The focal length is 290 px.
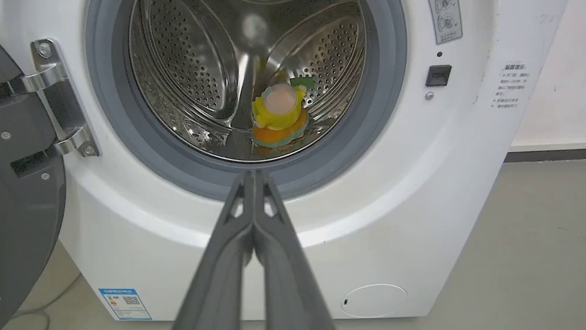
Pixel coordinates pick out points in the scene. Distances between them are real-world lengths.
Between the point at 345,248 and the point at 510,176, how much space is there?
82.1 centimetres

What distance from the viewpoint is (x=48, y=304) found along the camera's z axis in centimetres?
59.2

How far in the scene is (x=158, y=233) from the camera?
406mm

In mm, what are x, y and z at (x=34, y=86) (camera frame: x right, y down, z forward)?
(-258, -79, 255)

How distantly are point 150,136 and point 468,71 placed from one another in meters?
0.38

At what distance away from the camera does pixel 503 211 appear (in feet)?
2.81

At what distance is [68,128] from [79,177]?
0.224ft

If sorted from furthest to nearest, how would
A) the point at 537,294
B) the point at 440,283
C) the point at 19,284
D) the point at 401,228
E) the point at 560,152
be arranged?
the point at 560,152
the point at 537,294
the point at 440,283
the point at 401,228
the point at 19,284

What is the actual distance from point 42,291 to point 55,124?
0.57 m

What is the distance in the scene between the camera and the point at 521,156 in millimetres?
1026

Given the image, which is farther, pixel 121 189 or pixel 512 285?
pixel 512 285

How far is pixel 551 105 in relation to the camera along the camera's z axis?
0.94 metres

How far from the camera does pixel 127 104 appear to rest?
0.33 meters

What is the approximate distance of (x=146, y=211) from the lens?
403 mm

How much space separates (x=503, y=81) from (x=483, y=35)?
55mm

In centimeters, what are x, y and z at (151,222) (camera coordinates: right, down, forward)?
(-20.8, 8.6, 40.4)

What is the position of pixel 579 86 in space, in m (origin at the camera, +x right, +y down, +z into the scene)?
(0.847, -0.233, 0.906)

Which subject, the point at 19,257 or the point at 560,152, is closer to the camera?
the point at 19,257

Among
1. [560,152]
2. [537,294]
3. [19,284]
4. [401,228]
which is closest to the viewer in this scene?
[19,284]

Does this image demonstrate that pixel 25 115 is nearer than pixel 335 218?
Yes

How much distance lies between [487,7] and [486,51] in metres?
0.04

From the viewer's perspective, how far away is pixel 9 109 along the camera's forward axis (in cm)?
23.9

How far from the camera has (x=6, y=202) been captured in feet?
0.85
